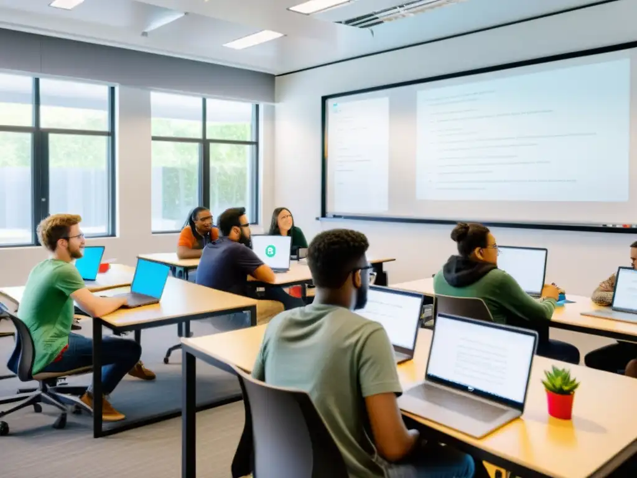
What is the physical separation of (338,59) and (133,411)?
16.5 feet

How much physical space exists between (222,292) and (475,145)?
3.24 meters

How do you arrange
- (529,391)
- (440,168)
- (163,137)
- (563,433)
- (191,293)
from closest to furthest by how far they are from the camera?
(563,433) < (529,391) < (191,293) < (440,168) < (163,137)

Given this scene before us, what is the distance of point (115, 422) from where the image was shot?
10.7 ft

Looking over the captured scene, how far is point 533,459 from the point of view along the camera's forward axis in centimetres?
139

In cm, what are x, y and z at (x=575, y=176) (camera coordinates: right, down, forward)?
(224, -55, 504)

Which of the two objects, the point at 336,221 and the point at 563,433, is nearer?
the point at 563,433

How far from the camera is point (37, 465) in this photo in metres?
2.76

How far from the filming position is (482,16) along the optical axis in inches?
206

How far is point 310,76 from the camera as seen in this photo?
297 inches

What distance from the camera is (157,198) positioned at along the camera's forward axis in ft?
23.9

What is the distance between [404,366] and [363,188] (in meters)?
4.92

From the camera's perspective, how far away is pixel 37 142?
632cm

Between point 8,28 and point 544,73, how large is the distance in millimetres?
5200

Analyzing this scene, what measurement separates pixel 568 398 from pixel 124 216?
6099mm

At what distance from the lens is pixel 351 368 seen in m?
1.49

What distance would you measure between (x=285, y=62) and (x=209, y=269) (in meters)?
4.06

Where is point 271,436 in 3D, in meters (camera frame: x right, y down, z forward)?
(-0.13, 0.53, 1.54)

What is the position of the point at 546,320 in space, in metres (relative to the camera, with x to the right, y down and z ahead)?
(1.17, 0.42, 2.96)

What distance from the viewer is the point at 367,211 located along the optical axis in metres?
6.93

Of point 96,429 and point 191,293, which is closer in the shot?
point 96,429

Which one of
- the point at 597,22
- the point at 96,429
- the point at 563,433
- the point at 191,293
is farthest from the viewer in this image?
the point at 597,22
